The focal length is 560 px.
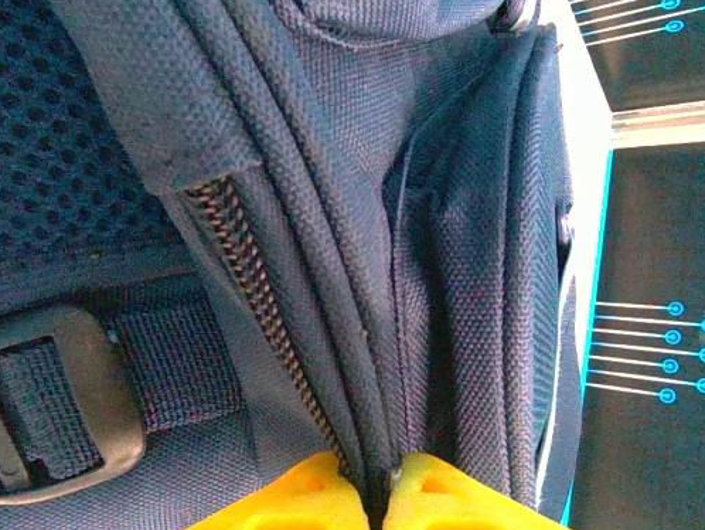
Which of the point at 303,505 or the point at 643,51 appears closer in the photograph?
the point at 303,505

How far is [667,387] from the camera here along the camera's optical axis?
65.8 centimetres

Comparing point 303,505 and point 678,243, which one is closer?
point 303,505

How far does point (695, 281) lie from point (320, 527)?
737 millimetres

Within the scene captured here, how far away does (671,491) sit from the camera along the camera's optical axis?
2.060 feet

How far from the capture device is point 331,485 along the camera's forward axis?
0.258 ft

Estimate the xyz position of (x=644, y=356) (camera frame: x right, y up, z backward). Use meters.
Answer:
(0.368, -0.115, -0.682)

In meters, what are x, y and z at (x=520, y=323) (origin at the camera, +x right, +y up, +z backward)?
(0.031, -0.011, -0.100)

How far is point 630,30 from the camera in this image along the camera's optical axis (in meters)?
0.610

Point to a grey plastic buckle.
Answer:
(33, 404)

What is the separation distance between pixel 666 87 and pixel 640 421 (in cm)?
41.3

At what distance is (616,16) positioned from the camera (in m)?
0.598

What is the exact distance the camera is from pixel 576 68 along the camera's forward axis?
2.022 ft

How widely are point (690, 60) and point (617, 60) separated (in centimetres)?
7.6

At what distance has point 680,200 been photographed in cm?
70.3

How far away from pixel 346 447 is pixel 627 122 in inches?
31.32

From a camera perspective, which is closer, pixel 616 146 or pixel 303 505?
pixel 303 505

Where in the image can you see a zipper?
(254, 292)

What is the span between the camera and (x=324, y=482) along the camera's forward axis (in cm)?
7.9
